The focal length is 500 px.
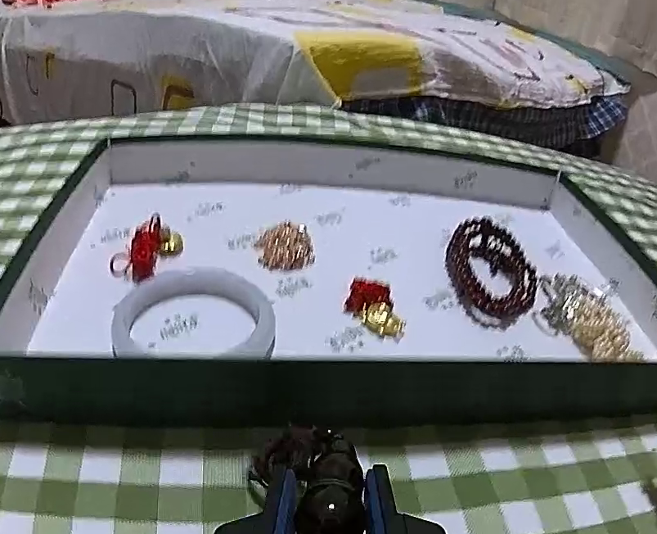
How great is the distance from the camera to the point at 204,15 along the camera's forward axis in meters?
0.645

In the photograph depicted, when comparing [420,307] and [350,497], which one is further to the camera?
[420,307]

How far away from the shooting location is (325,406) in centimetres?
17.0

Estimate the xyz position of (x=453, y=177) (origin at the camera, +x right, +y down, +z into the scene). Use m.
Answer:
(0.090, -0.067, 0.357)

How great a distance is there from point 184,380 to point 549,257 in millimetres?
252

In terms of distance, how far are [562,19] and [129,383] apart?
6.088 ft

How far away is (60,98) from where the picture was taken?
1.015 meters

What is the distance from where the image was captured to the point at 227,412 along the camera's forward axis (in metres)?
0.168

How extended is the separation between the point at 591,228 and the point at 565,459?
0.647 feet

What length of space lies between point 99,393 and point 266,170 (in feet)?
0.707

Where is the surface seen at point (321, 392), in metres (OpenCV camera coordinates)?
(-0.002, 0.042, 0.165)

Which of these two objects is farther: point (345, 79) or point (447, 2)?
point (447, 2)

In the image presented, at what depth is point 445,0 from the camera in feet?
5.809

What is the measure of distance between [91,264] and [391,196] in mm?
201

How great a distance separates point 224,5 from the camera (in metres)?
0.836

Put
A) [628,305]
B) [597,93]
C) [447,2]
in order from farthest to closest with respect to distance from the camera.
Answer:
[447,2], [597,93], [628,305]

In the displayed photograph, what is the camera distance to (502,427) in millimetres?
188

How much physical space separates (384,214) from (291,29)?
401mm

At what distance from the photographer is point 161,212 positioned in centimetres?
29.8

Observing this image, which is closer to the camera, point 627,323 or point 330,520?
point 330,520

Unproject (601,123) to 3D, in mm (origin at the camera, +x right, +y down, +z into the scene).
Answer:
(833, -479, 1363)

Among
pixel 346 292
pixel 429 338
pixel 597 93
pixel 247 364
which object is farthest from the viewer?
pixel 597 93

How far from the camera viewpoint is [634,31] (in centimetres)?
133.4
